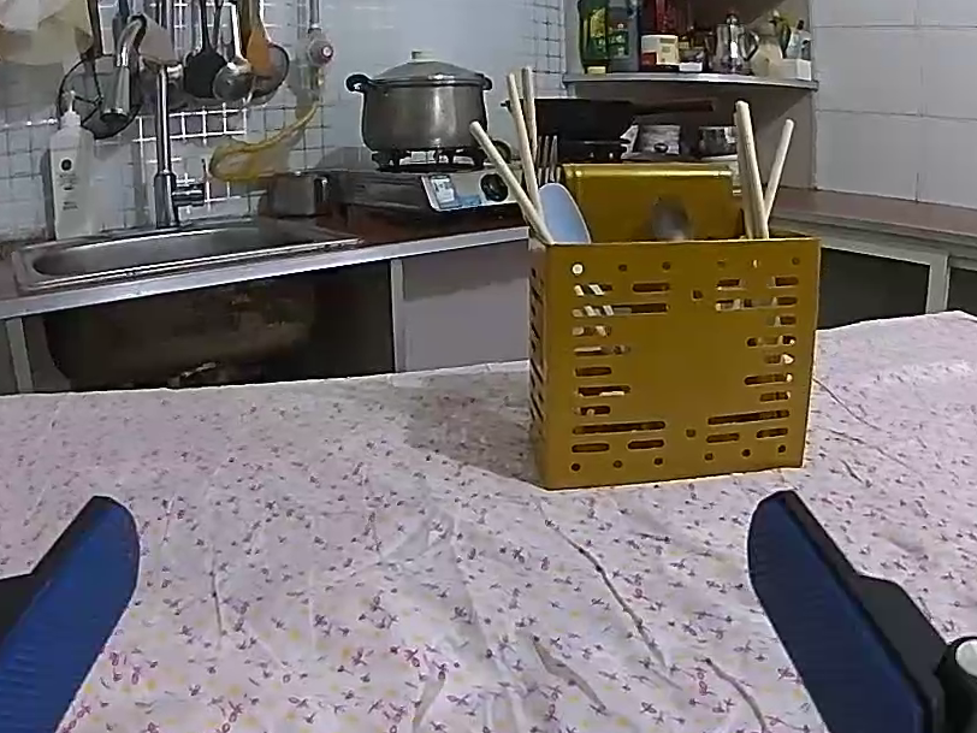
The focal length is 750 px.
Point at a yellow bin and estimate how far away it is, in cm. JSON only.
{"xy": [669, 350], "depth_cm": 36.4}
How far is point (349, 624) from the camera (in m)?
0.268
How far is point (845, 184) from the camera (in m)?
1.901
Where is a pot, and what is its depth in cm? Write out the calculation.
Position in the image: (428, 101)
Opposite edges: (363, 104), (484, 97)
Apparent size = sqrt((484 - 363)^2 + (104 - 97)^2) = 121 px
Physical size ≈ 22.9 cm
Depth = focal length * physical size / apparent size = 750 * 22.9 / 121 = 141.9 cm
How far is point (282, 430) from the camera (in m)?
0.454
